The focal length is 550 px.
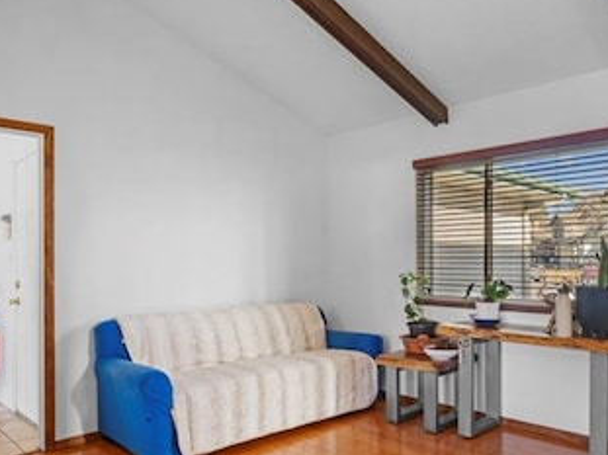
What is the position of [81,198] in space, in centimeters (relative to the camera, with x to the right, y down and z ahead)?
(-146, -18, 391)

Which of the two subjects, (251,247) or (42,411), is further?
(251,247)

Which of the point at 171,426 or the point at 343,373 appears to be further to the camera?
the point at 343,373

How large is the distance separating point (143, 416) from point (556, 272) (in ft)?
9.10

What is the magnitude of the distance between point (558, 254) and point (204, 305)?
2686 millimetres

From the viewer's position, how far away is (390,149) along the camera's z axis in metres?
4.74

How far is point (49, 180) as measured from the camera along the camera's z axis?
3.78 meters

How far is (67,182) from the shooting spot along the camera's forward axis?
152 inches

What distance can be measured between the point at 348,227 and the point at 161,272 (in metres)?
1.73

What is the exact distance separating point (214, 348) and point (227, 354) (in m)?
0.12

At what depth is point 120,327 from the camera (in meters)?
3.83

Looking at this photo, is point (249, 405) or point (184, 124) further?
point (184, 124)

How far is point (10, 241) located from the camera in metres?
4.74

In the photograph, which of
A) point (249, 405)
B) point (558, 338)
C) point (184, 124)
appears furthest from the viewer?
point (184, 124)

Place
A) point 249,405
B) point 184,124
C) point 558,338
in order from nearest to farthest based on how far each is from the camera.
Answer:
1. point 558,338
2. point 249,405
3. point 184,124

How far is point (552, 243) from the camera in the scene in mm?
3613

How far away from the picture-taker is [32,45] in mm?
3811

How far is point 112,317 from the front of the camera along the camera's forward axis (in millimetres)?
3979

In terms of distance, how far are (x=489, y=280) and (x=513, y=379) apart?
2.45 ft

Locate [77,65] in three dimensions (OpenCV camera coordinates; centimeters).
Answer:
(-148, -107, 397)

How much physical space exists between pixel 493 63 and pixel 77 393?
3.54m

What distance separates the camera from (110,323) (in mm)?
3850

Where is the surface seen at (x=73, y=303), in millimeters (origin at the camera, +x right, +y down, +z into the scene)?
(-1502, 520, 3831)
